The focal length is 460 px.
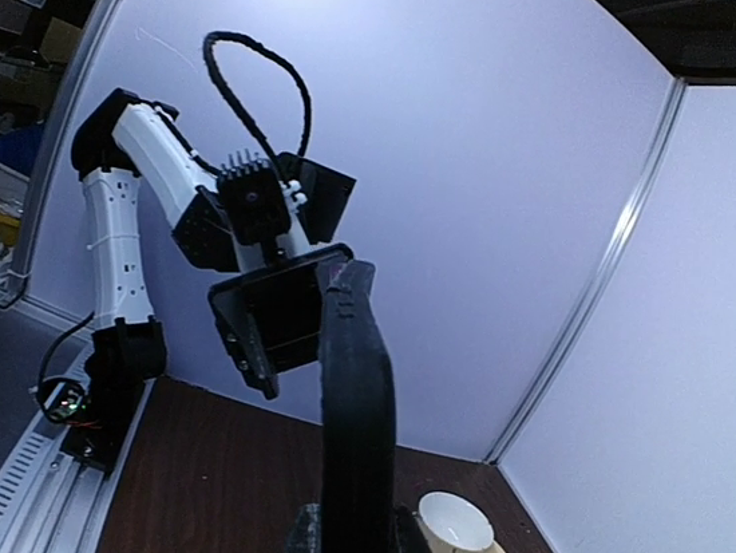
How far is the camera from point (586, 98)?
29.65 inches

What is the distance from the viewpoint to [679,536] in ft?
1.61

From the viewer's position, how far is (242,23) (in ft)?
1.94

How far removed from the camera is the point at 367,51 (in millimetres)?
648

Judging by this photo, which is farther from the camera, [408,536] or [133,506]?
[133,506]

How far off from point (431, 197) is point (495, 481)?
567 mm

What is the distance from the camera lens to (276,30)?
0.61m

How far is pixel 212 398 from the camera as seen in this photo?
68.0 centimetres

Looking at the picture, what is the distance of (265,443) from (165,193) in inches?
15.91

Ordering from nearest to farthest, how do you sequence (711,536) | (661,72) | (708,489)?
(711,536) < (708,489) < (661,72)

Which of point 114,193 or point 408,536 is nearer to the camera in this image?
point 408,536

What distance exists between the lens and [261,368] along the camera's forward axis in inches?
9.03

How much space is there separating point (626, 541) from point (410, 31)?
0.89m

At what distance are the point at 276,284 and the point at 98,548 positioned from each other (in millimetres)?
334

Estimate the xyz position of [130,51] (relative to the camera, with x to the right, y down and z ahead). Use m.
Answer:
(-0.355, -0.342, 0.563)

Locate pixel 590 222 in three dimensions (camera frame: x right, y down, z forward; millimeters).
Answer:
(446, -108, 833)

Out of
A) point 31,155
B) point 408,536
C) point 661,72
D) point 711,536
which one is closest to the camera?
point 408,536

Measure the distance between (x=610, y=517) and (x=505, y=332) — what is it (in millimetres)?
407

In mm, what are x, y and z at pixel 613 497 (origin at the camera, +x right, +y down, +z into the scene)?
(420, 371, 631)

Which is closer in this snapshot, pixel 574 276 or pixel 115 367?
pixel 115 367

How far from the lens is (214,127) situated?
632 mm

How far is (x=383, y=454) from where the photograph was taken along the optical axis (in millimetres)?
66

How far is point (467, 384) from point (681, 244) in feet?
1.65
